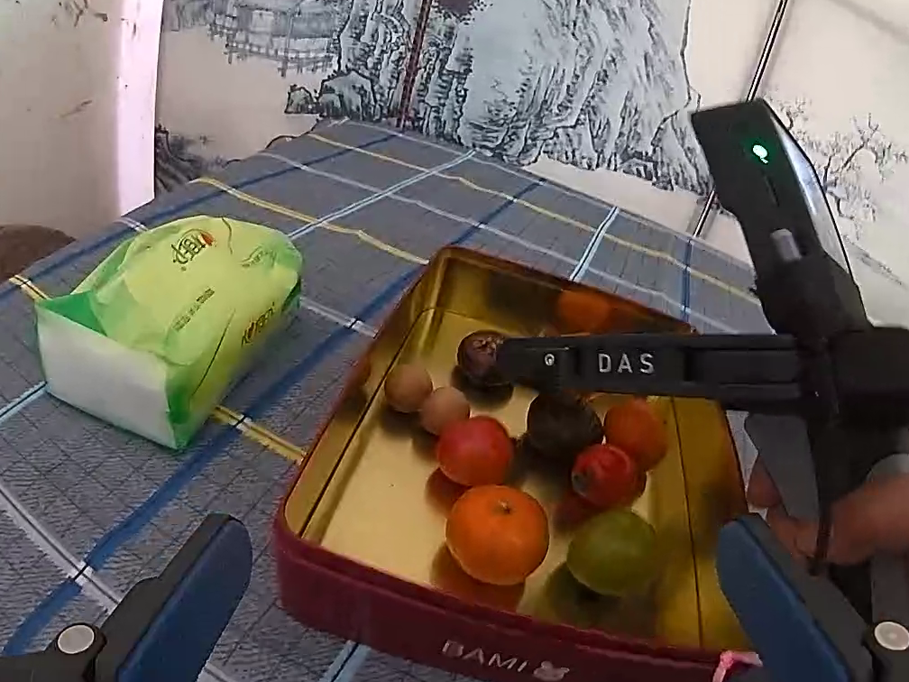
Suppose I rotate this shot 90° counterclockwise to make it portrait. Will the tangerine seen at 496,532 sit higher or lower in the frame than the green tissue pack seen at 151,341?
Options: higher | lower
Answer:
higher
From this camera angle, which side of the red fruit seen at 476,451 should you avoid searching to find the green tissue pack seen at 151,341: right or left?
Options: left | right
Answer:
right
